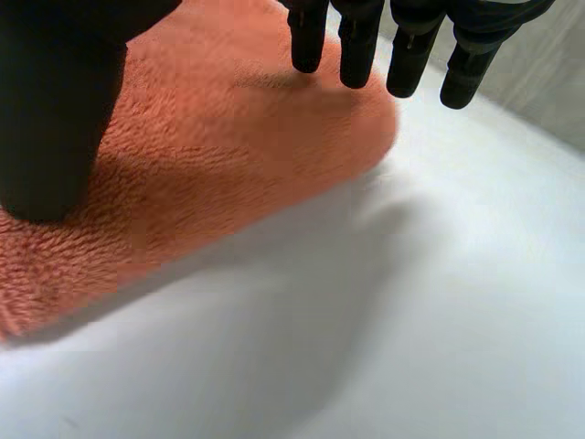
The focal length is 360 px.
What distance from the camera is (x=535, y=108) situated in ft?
1.68

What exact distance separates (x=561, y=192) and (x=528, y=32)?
1.021 ft

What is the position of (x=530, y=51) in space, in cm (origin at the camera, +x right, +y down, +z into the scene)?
(34.0, -23.2, 50.2)

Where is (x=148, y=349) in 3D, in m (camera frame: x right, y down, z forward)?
(-0.051, 0.048, 0.129)

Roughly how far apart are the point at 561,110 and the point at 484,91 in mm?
107

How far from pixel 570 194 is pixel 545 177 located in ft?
0.08

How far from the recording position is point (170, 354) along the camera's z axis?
0.13 metres

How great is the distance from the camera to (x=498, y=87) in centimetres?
54.0

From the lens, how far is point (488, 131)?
39.0cm

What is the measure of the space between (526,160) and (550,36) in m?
0.26

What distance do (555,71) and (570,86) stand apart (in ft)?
0.09

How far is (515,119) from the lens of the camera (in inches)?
19.96

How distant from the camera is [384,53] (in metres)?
0.56

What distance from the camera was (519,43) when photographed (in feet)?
1.67

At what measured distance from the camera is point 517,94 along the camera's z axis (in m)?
0.52

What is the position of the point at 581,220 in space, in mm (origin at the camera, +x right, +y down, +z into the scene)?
(232, 4, 283)

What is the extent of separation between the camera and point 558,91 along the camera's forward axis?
1.601 feet
